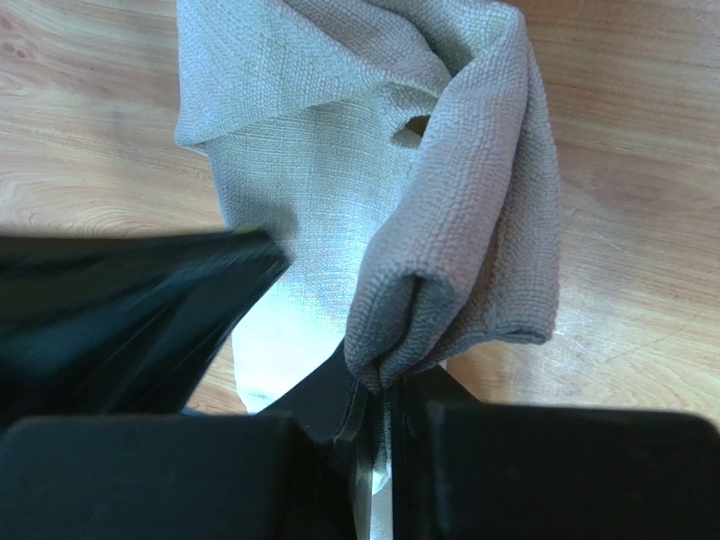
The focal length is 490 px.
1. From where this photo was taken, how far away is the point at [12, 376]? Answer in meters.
0.114
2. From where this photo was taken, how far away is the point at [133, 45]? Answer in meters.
0.169
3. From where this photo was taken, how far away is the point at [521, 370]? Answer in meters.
0.200
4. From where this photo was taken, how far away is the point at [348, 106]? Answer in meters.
0.143
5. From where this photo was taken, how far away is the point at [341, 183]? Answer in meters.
0.160
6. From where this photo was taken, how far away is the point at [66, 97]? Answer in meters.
0.201
